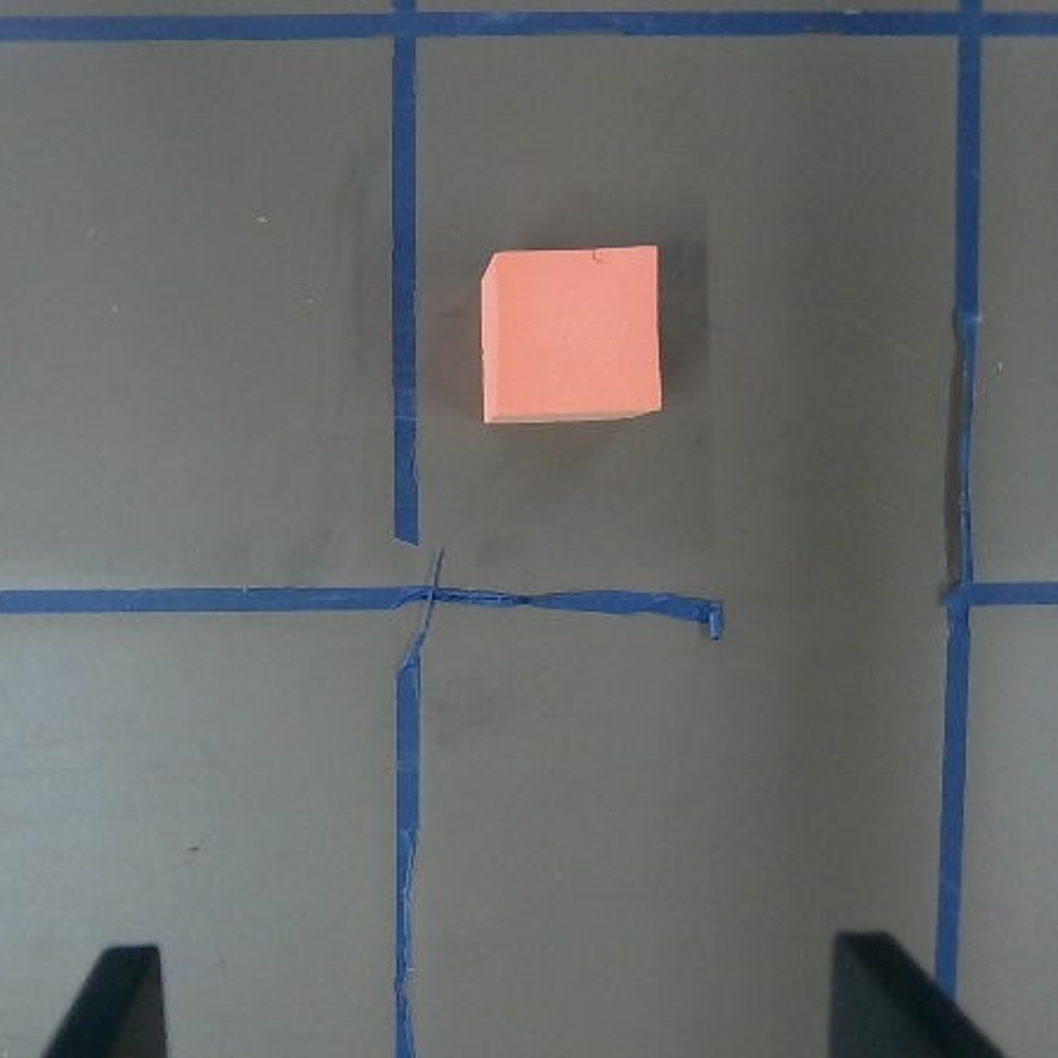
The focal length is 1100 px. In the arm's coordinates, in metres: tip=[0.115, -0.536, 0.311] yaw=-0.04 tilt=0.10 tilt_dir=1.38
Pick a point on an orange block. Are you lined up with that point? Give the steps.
Orange block: pixel (570, 317)
Where the gripper would land: (433, 701)
Gap right in the picture: about 0.052 m
Gap up in the picture: about 0.149 m
Picture right, in the arm's axes = (cos(yaw), sin(yaw)) = (cos(-0.04), sin(-0.04)) = (0.999, -0.040)
Picture up, in the arm's axes = (-sin(yaw), cos(yaw)) = (0.040, 0.999)
Move = gap right * picture right + gap up * picture up = 0.052 * (0.999, -0.040) + 0.149 * (0.040, 0.999) = (0.058, 0.147) m
Goal = tip + move = (0.115, -0.536) + (0.058, 0.147) = (0.173, -0.389) m
Distance to move = sqrt(0.058^2 + 0.147^2) = 0.158 m
Lined up (within 0.02 m)? 0.158 >= 0.02, so no
